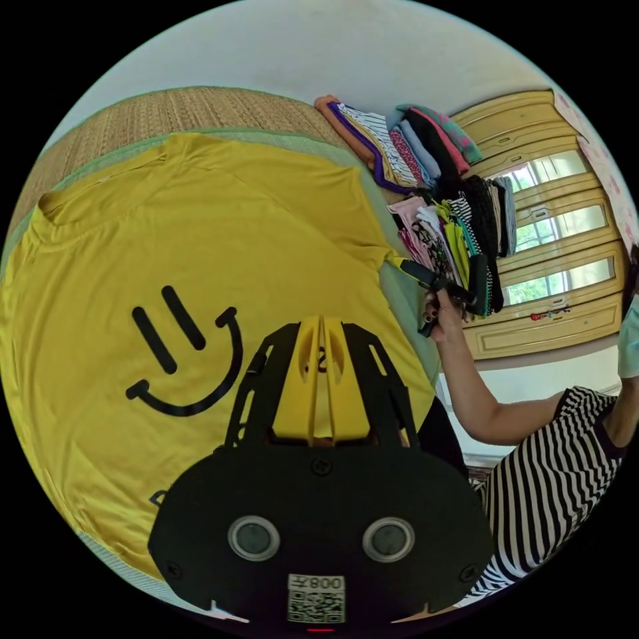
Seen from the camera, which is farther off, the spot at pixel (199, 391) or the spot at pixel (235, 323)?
The spot at pixel (235, 323)
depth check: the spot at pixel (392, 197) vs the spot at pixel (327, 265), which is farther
The spot at pixel (392, 197)
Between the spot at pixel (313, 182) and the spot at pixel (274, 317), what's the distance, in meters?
Approximately 0.392 metres
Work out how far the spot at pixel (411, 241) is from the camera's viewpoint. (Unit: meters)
Approximately 0.668 metres
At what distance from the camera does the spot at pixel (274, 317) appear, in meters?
Approximately 0.308 metres
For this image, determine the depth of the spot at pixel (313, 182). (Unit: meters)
Approximately 0.417 metres
